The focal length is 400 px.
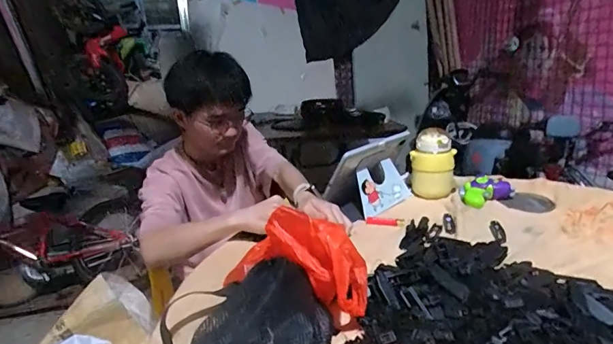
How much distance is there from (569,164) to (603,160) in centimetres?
15.4

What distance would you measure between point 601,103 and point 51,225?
8.804 ft

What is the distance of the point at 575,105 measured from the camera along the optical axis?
214.2cm

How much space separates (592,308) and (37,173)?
2011 mm

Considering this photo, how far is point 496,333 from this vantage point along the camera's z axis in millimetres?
450

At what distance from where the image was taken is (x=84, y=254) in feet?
5.880

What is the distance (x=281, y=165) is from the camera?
3.558ft

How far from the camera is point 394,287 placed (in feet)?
1.914

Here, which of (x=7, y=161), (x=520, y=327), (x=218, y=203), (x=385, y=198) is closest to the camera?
(x=520, y=327)

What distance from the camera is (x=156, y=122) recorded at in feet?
7.477

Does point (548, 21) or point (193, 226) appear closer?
point (193, 226)

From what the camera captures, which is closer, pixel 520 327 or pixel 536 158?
pixel 520 327

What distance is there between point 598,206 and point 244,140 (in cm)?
81.3

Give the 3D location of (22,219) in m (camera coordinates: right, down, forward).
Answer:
(-1.197, 0.200, 1.703)

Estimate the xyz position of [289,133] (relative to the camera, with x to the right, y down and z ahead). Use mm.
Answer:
(-87, -200, 2097)

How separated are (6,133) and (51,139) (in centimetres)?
17.7

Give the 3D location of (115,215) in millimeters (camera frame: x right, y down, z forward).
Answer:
(-901, 207, 1903)

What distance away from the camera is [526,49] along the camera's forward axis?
99.37 inches

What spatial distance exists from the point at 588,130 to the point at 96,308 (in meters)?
2.335

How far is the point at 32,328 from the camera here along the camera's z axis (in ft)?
5.579

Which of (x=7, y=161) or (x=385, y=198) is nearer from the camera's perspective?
(x=385, y=198)

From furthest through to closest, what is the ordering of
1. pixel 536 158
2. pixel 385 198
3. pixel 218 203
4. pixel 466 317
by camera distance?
1. pixel 536 158
2. pixel 218 203
3. pixel 385 198
4. pixel 466 317

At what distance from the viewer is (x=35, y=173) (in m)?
1.775
